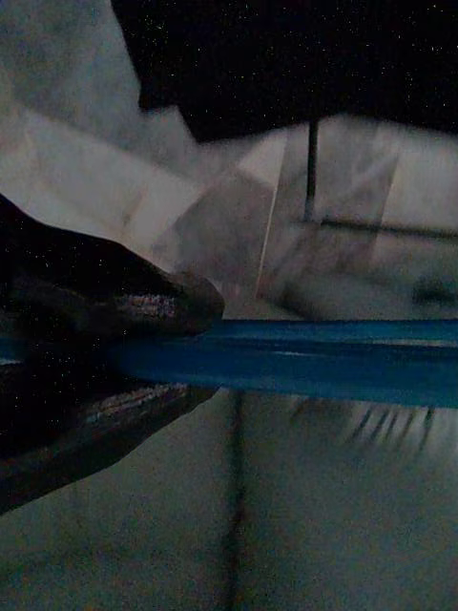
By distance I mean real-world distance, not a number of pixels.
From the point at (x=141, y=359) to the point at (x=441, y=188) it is 997 millimeters.
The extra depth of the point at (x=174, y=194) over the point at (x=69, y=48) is 129 millimeters.
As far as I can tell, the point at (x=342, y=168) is 791 millimeters from the camera.
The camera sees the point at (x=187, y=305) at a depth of 70 millimeters.
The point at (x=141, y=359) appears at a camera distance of 64 millimeters.
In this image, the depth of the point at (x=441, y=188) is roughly 881 millimeters.
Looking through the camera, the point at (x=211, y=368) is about 60 millimeters away.
